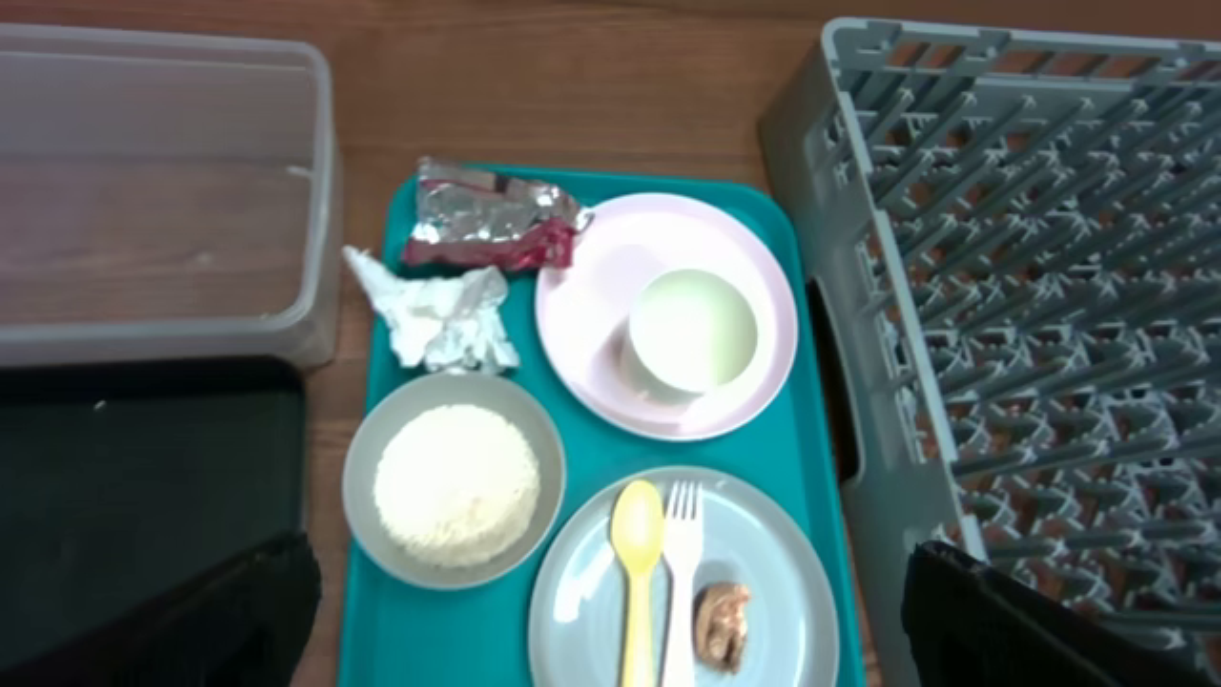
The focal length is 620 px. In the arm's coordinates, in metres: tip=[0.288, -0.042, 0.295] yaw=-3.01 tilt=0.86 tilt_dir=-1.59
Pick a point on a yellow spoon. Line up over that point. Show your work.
Yellow spoon: at (638, 521)
Where the gripper would land: (518, 588)
Error right in the image: about 0.070 m
Error up in the image: about 0.039 m
Image right, in the arm's axes = (cos(yaw), sin(yaw)) = (cos(-3.01), sin(-3.01)) = (-0.991, -0.131)
Image up, in the arm's axes = (-sin(yaw), cos(yaw)) = (0.131, -0.991)
Move = error right * image right + error up * image up = 0.070 * (-0.991, -0.131) + 0.039 * (0.131, -0.991) = (-0.064, -0.048) m
Target = tip + move = (0.288, -0.042) + (-0.064, -0.048) = (0.224, -0.090) m
Distance to move = sqrt((-0.064)^2 + (-0.048)^2) = 0.080 m
Lined up already (within 0.02 m)? 0.080 >= 0.02, so no
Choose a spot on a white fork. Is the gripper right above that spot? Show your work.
White fork: at (683, 508)
Where the gripper would land: (518, 588)
Error right in the image: about 0.101 m
Error up in the image: about 0.049 m
Image right, in the arm's axes = (cos(yaw), sin(yaw)) = (cos(-3.01), sin(-3.01)) = (-0.991, -0.131)
Image up, in the arm's axes = (-sin(yaw), cos(yaw)) = (0.131, -0.991)
Move = error right * image right + error up * image up = 0.101 * (-0.991, -0.131) + 0.049 * (0.131, -0.991) = (-0.094, -0.062) m
Target = tip + move = (0.288, -0.042) + (-0.094, -0.062) = (0.194, -0.104) m
Distance to move = sqrt((-0.094)^2 + (-0.062)^2) = 0.113 m
Lined up (within 0.02 m)? 0.113 >= 0.02, so no
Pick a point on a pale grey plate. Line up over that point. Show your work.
Pale grey plate: at (760, 556)
Where the gripper would land: (518, 588)
Error right in the image: about 0.152 m
Error up in the image: about 0.021 m
Image right, in the arm's axes = (cos(yaw), sin(yaw)) = (cos(-3.01), sin(-3.01)) = (-0.991, -0.131)
Image up, in the arm's axes = (-sin(yaw), cos(yaw)) = (0.131, -0.991)
Move = error right * image right + error up * image up = 0.152 * (-0.991, -0.131) + 0.021 * (0.131, -0.991) = (-0.148, -0.041) m
Target = tip + move = (0.288, -0.042) + (-0.148, -0.041) = (0.140, -0.083) m
Distance to move = sqrt((-0.148)^2 + (-0.041)^2) = 0.154 m
Lined up already (within 0.02 m)? 0.154 >= 0.02, so no
